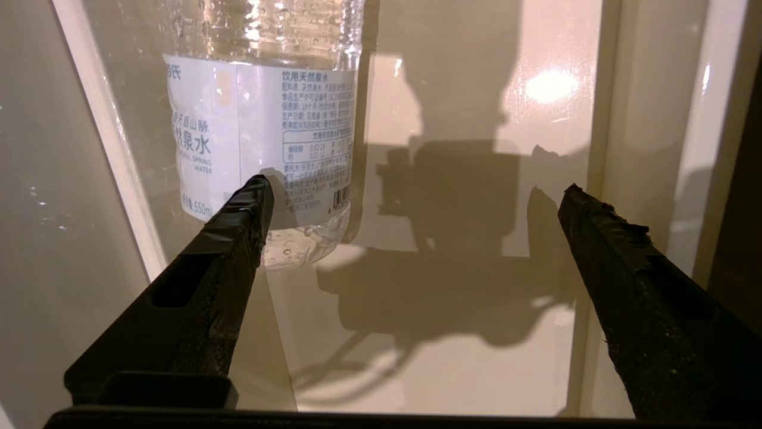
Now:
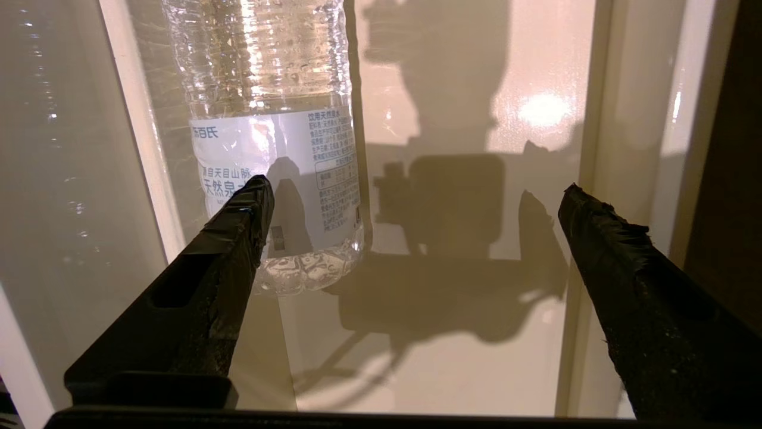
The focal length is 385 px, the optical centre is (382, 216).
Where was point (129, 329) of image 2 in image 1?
on the gripper
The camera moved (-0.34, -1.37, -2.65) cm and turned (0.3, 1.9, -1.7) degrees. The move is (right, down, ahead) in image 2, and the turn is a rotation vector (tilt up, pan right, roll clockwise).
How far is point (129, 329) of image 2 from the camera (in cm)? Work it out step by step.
In image 1: it moves with the camera, so can't triangulate
Depth: about 6.8 cm
